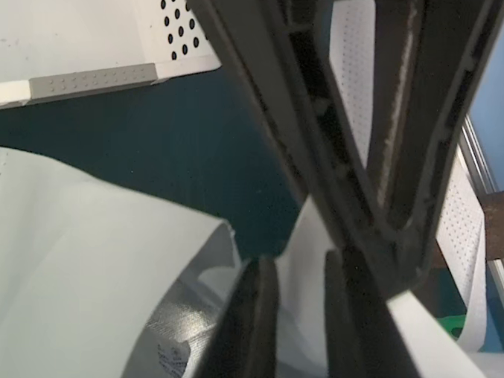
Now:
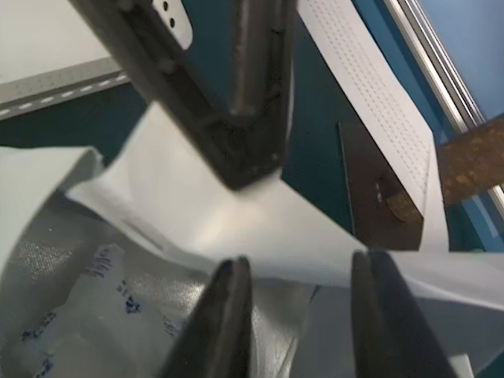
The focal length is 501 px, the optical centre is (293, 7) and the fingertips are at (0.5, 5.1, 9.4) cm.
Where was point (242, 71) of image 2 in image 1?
[388, 169]
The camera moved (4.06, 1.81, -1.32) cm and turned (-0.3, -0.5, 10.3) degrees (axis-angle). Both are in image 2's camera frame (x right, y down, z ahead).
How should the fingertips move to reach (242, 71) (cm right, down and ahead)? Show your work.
Match in image 1: (388, 169)
Lens distortion: small
With the camera's turn undone = (388, 169) rotated by (0.3, 0.5, -10.3) degrees = (420, 146)
Parallax in x = 420 − 242 = 178 px
Pixels from centre = 420 − 293 = 127 px
Depth = (focal length × move right − pixels from centre × move ahead) / parallax = (501 × 4.06 − 127 × (-1.32)) / 178 = (2034.06 − (-167.64)) / 178 = 2201.7 / 178 = 12.4 cm
Right of the camera = (x − centre x) × depth / focal length = (242 − 293) × 12.4 / 501 = -1.3 cm
Down from the camera = (y − centre y) × depth / focal length = (71 − 7) × 12.4 / 501 = 1.6 cm
Offset = (right, down, depth) − fingertips = (-1.3, 1.6, 12.4) − (0.5, 5.1, 9.4) = (-1.8, -3.5, 3.0) cm
Between the fingers? no
